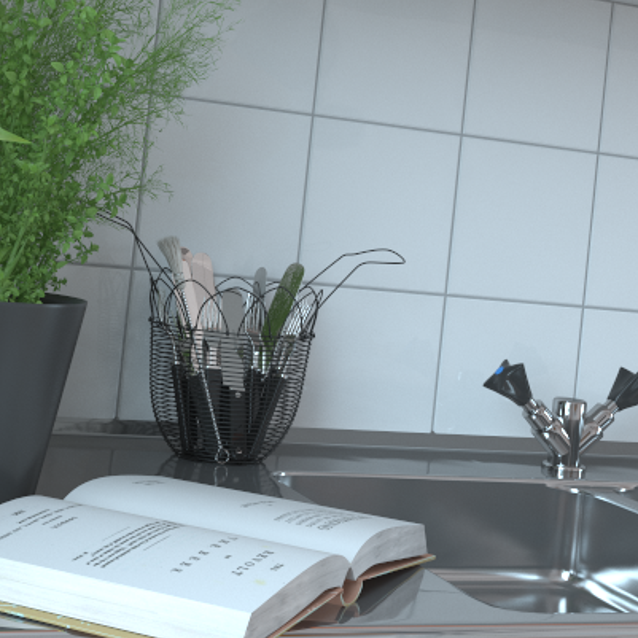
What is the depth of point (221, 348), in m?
1.412
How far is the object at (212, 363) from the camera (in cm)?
143.7
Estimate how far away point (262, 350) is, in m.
1.448
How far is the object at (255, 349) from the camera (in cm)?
144.2
